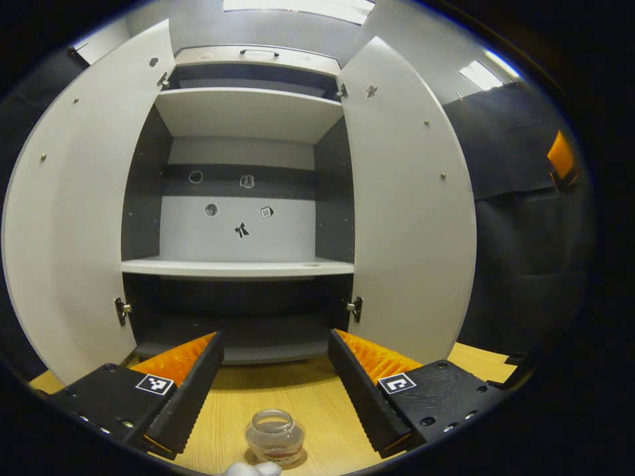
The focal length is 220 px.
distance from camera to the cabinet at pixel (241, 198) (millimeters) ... 590
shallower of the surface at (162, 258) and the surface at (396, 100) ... surface at (396, 100)
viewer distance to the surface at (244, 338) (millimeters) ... 424
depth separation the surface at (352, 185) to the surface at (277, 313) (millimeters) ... 139
